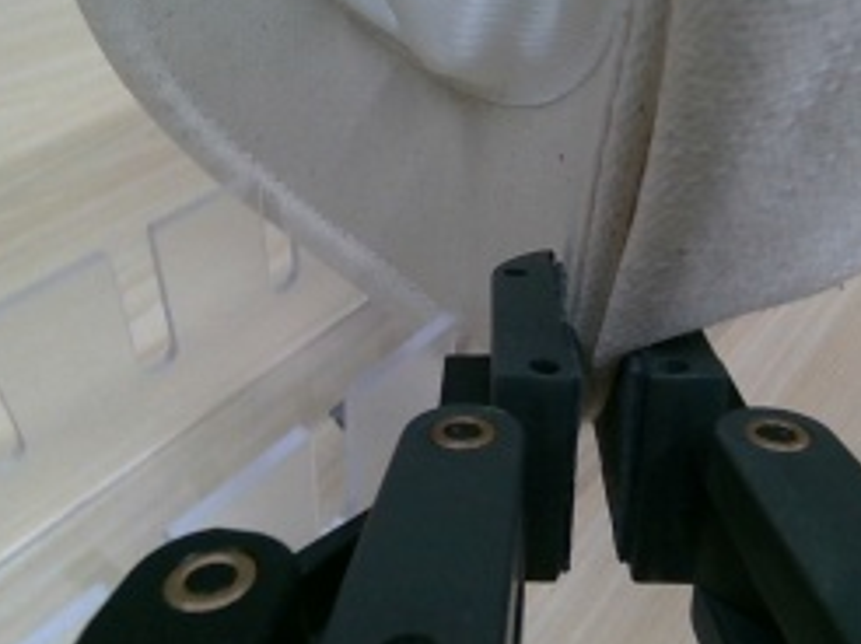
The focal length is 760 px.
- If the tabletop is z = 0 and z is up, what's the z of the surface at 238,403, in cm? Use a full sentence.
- Relative to the tabletop, the height of the surface at 238,403 is 0.0 cm.
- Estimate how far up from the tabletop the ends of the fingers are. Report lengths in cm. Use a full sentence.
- The tool tip's height over the tabletop is 10.4 cm.
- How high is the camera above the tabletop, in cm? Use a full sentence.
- The camera is 18.7 cm above the tabletop.
